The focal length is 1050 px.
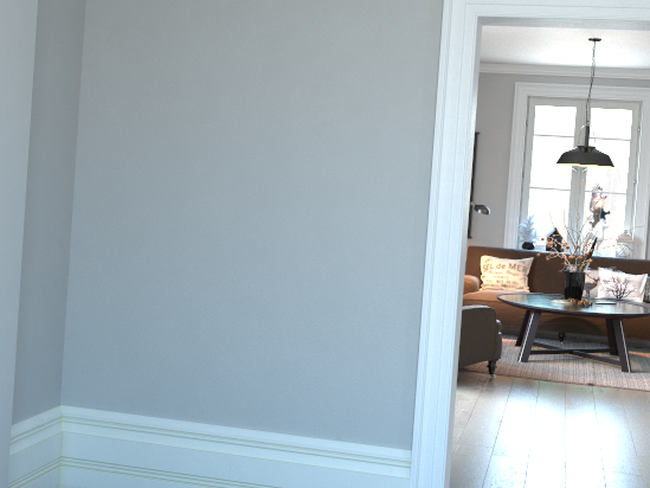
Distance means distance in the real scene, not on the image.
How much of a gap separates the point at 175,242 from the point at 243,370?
600 mm

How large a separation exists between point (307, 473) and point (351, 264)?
2.80 ft

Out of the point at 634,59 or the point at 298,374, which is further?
the point at 634,59

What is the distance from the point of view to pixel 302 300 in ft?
14.0

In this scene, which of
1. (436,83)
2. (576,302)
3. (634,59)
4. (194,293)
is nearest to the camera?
(436,83)

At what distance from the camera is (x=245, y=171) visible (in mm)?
4293

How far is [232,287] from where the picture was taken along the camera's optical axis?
4.33 m

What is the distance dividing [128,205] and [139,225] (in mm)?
97

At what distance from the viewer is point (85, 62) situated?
443 cm

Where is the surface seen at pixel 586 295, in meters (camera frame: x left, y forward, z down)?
(-2.53, 10.22, 0.49)

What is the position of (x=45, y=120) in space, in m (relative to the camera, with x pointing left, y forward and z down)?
(1.12, 4.17, -0.50)

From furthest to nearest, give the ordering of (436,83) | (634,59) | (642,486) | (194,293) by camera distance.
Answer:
(634,59) > (642,486) > (194,293) > (436,83)

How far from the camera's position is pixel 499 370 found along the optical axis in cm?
822

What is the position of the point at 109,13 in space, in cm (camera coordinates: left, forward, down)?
(91, 440, -98)

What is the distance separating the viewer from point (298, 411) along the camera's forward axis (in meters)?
4.29

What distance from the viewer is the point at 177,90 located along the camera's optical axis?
4.35m

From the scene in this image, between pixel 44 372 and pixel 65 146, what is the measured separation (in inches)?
37.2

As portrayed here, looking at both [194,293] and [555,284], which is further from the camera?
[555,284]

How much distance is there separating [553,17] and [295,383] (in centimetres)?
176

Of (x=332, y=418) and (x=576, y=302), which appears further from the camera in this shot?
(x=576, y=302)

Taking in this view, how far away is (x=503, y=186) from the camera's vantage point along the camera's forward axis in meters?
11.2

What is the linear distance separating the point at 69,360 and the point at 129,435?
42 centimetres

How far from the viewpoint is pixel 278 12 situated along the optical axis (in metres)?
4.23
